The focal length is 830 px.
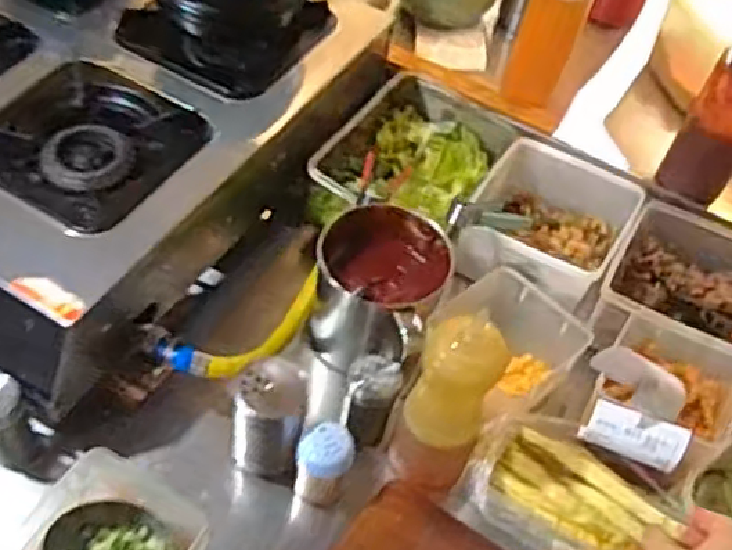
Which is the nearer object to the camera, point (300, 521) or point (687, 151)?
point (300, 521)

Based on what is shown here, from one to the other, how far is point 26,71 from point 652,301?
669mm

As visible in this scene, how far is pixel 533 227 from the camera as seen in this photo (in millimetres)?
949

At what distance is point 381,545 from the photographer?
686 millimetres

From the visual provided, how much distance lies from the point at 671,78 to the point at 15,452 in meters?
0.813

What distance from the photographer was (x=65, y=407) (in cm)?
68.9

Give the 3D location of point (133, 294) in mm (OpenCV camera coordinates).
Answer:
(-203, 18, 713)

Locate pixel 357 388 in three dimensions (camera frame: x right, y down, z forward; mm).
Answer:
(-8, 102, 729)

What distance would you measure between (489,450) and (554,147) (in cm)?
39.5

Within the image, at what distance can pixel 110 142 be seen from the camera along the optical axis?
80.2 cm

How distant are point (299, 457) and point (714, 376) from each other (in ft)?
1.287

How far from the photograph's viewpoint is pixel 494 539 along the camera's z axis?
0.746 metres

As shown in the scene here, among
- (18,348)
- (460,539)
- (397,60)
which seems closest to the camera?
(18,348)

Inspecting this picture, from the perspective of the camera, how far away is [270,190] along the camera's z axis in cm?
87.9

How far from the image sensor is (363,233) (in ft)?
2.628

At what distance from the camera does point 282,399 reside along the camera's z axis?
674mm

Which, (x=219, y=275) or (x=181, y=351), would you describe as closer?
(x=181, y=351)

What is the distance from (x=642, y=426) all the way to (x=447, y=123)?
0.437 m

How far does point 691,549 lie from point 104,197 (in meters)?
0.560

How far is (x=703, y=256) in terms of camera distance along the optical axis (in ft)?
2.956

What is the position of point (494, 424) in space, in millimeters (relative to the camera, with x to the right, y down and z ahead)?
(110, 132, 721)

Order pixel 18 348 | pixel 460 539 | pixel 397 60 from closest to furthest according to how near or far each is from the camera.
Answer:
pixel 18 348, pixel 460 539, pixel 397 60
